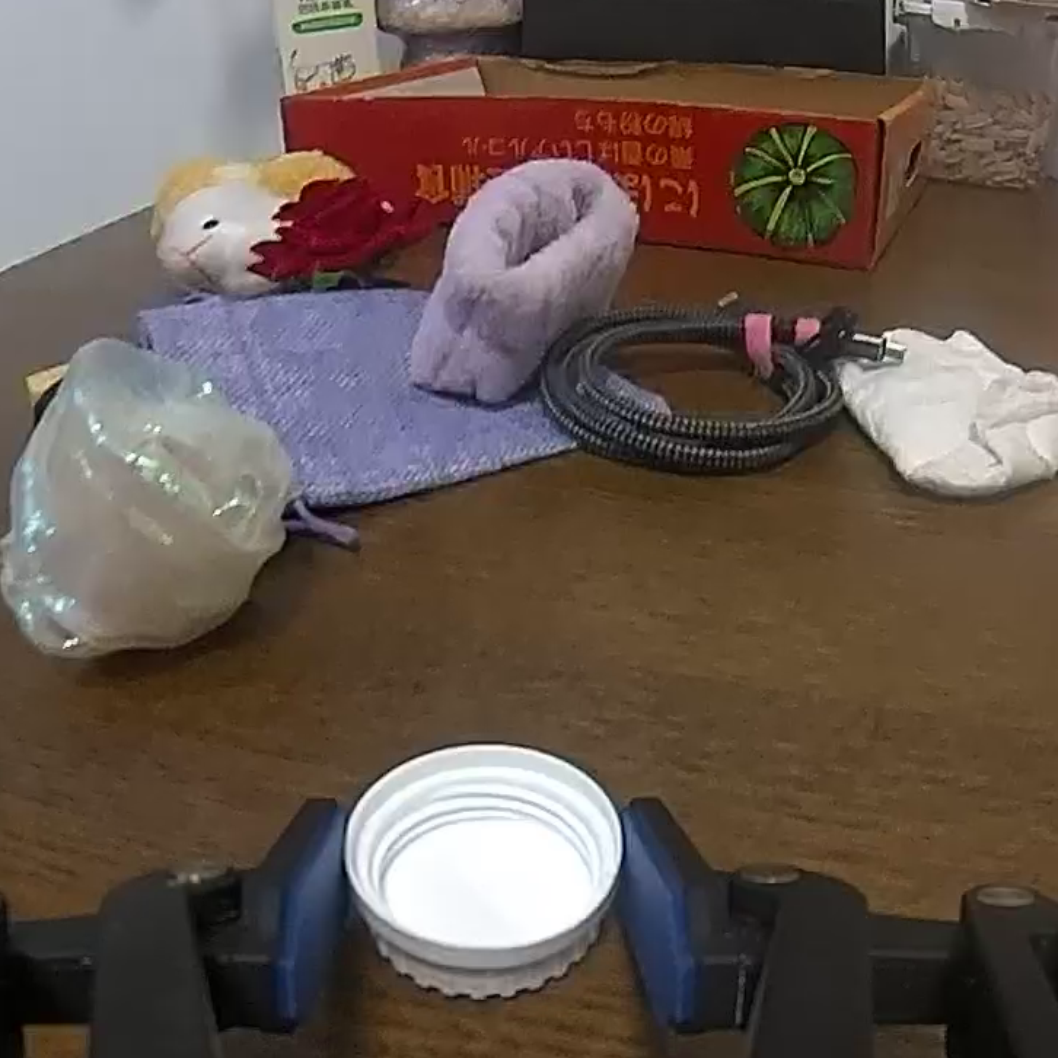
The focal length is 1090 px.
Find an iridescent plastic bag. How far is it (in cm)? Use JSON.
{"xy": [153, 496], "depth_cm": 20.5}
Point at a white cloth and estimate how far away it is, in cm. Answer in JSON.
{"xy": [962, 423], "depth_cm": 28.9}
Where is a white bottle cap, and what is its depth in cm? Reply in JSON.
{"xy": [484, 851], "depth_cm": 14.4}
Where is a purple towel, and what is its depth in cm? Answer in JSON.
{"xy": [306, 365], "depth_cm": 30.9}
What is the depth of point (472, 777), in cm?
15.1
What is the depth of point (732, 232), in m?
0.476
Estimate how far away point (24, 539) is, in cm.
21.3
